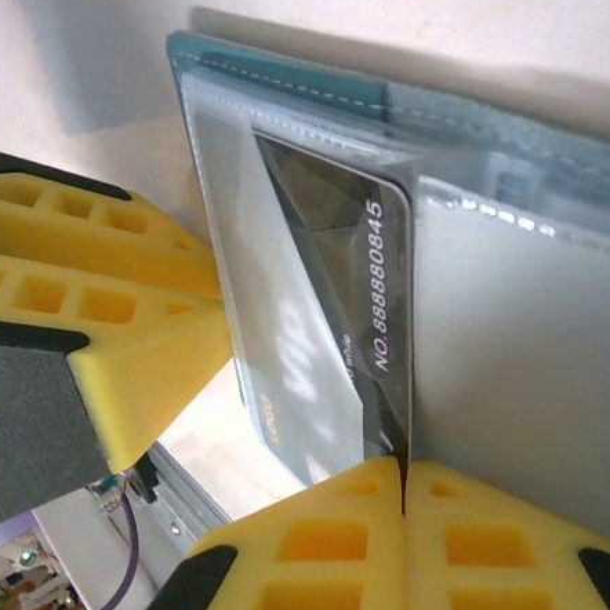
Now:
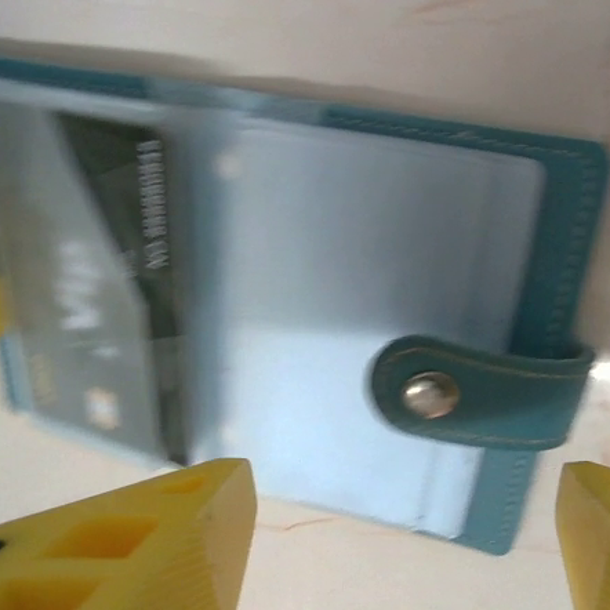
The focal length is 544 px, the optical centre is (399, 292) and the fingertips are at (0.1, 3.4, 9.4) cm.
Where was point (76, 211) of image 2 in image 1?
[292, 270]
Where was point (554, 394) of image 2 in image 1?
out of view
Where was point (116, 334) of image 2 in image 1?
[331, 419]
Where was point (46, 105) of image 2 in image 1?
[256, 127]
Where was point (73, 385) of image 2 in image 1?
[294, 442]
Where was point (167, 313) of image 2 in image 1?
[384, 423]
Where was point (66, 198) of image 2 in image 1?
[282, 250]
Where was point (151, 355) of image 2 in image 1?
[366, 456]
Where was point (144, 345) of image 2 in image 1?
[359, 444]
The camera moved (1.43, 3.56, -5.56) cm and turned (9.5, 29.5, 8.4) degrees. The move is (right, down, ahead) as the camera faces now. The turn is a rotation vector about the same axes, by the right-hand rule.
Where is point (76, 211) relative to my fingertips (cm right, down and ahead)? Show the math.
In image 1: (292, 270)
Lens distortion: small
Without the rotation = (292, 270) rotated by (-9.5, -29.5, -8.4) degrees = (-66, 416)
Shift in y = 416 − 211 = 205 px
Pixels from centre = 416 − 292 = 124 px
Depth = (focal length × move down − pixels from centre × move ahead) ÷ shift = (544 × 3.56 − 124 × (-5.56)) ÷ 205 = (1936.64 − (-689.44)) ÷ 205 = 2626.08 ÷ 205 = 12.8 cm
Right of the camera = (x − centre x) × depth ÷ focal length = (76 − 399) × 12.8 ÷ 544 = -7.6 cm
Down from the camera = (y − centre y) × depth ÷ focal length = (211 − 292) × 12.8 ÷ 544 = -1.9 cm
Offset = (right, down, depth) − fingertips = (-7.6, -1.9, 12.8) − (0.1, 3.4, 9.4) = (-7.7, -5.3, 3.4) cm
Would closing now pinch that exact spot? no
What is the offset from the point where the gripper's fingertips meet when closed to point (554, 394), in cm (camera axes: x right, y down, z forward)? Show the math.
In image 1: out of view, so can't triangulate
Depth by eye ≈ 10.7 cm
Right of the camera = (x − centre x) × depth ÷ focal length = (554 − 399) × 10.7 ÷ 544 = 3.0 cm
Down from the camera = (y − centre y) × depth ÷ focal length = (394 − 292) × 10.7 ÷ 544 = 2.0 cm
Offset = (right, down, depth) − fingertips = (3.0, 2.0, 10.7) − (0.1, 3.4, 9.4) = (2.9, -1.4, 1.3) cm
Would closing now pinch that exact spot? no
